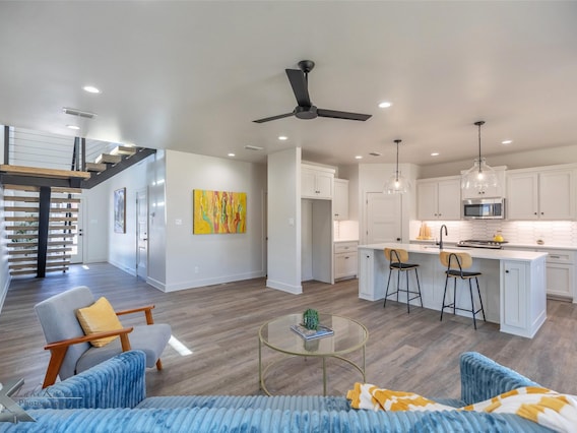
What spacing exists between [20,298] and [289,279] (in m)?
4.68

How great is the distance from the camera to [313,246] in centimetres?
688

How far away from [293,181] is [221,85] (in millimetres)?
2753

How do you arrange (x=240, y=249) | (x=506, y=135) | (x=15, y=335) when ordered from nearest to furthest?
(x=15, y=335), (x=506, y=135), (x=240, y=249)

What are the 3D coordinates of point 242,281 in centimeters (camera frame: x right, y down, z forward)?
(-99, 140, 675)

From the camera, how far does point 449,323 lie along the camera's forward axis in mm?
3917

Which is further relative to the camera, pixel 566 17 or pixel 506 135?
pixel 506 135

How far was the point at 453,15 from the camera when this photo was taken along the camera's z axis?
199 centimetres

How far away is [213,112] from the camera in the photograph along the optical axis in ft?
12.6

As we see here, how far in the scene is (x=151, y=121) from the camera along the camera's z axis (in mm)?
4188

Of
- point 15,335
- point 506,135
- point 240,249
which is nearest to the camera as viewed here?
point 15,335

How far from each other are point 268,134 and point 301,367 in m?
3.33

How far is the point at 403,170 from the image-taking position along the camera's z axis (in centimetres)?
687

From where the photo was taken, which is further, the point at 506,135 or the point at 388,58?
the point at 506,135

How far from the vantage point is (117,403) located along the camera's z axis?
1.48 metres

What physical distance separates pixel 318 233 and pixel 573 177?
4611 millimetres

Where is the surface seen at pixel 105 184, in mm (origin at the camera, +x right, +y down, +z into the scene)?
(-5840, -1021, 10124)

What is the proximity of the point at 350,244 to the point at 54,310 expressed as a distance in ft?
18.2

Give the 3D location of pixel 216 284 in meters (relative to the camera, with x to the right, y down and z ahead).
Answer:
(-1.46, 1.39, 6.44)

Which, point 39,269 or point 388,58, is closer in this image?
point 388,58

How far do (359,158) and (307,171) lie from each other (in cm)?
124

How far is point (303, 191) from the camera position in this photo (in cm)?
595

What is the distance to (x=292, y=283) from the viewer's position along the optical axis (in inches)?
224
